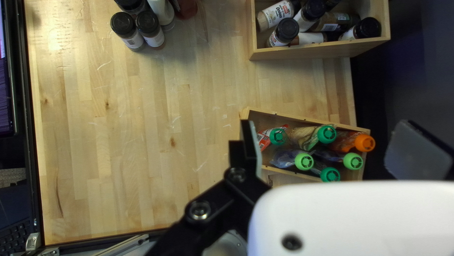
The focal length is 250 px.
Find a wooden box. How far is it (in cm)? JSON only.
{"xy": [374, 11], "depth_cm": 53.7}
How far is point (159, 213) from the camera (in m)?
0.584
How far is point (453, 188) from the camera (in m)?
0.086
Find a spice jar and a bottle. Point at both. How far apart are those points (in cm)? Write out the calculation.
Spice jar: at (284, 34), depth ≈ 49.7 cm
Bottle: at (122, 23), depth ≈ 47.8 cm
Difference across the image ≈ 31.8 cm
Depth difference = 49.7 − 47.8 = 1.9 cm
Straight-line distance = √(difference across the image² + depth difference²) = √(31.8² + 1.9²) = 31.9 cm
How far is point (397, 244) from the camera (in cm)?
6.4
